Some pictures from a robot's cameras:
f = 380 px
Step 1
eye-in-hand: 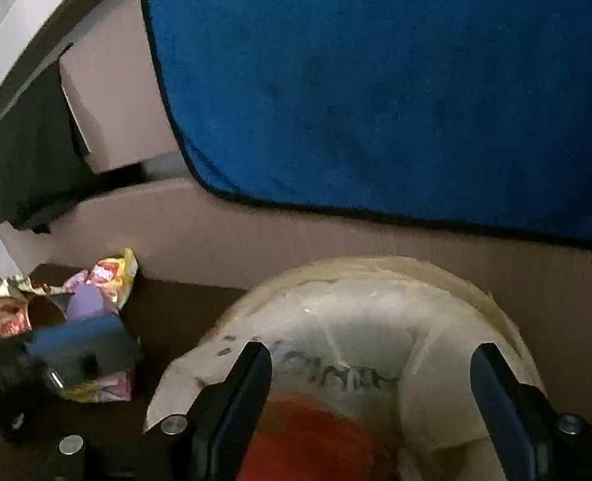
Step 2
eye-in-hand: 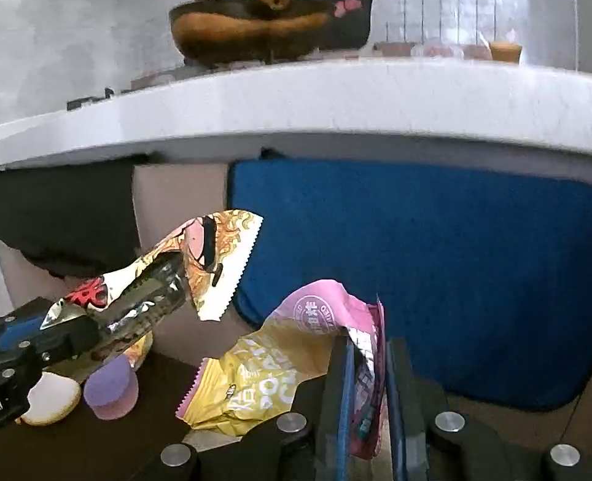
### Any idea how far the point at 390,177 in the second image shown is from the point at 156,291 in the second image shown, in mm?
192 mm

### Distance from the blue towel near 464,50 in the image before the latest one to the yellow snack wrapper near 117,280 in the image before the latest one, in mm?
412 mm

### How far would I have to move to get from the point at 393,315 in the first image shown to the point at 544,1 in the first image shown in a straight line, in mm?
193 mm

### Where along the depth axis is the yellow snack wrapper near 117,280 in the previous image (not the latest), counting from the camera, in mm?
409 mm

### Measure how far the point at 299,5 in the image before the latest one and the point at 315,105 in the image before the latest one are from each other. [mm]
57 mm

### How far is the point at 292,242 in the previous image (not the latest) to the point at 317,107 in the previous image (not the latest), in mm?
116 mm

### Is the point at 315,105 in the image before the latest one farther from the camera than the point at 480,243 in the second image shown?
Nope

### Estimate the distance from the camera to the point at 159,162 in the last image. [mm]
424 mm

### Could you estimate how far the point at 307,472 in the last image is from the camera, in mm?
64 mm

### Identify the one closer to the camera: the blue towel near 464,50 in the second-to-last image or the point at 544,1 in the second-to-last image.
The point at 544,1 in the second-to-last image

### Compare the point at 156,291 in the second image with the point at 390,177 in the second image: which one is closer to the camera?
The point at 156,291 in the second image

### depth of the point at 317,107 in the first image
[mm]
198 mm

